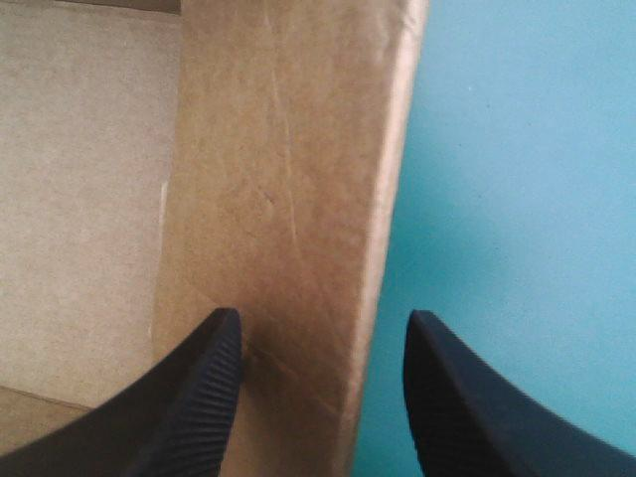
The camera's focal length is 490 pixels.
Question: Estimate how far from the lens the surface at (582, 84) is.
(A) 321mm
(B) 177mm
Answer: B

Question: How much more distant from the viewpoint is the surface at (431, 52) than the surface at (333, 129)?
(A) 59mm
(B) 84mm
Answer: B

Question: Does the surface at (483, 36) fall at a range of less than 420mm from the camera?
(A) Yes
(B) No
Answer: A

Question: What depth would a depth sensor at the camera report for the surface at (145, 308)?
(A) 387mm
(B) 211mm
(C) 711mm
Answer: B

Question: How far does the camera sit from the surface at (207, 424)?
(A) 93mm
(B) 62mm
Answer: A

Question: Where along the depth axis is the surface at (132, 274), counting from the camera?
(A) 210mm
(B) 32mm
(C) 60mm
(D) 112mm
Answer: A

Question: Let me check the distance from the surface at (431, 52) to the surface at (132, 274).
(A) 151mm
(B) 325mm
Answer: A

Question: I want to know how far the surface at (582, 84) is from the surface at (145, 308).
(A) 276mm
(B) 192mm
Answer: B

